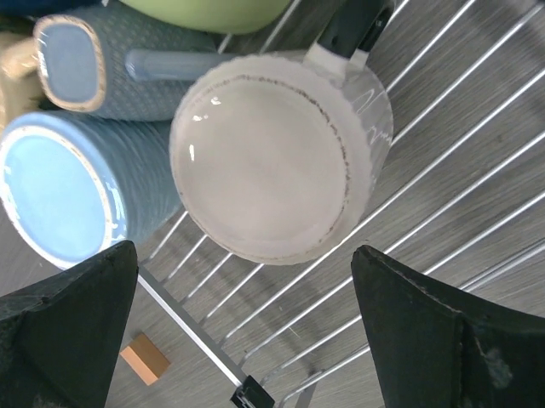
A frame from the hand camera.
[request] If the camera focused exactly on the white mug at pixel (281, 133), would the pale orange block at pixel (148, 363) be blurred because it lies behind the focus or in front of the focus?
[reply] Behind the focus.
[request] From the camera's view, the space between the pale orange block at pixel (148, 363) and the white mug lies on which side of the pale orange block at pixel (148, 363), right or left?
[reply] Right.
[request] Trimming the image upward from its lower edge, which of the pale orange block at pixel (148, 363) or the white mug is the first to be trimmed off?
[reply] The pale orange block.
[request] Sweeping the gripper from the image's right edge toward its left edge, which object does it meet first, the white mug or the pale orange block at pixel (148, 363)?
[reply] The white mug.
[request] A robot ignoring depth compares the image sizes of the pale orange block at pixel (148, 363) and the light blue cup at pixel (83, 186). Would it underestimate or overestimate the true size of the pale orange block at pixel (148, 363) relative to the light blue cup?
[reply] Underestimate.
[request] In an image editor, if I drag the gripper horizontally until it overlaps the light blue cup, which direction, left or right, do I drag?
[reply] Left.
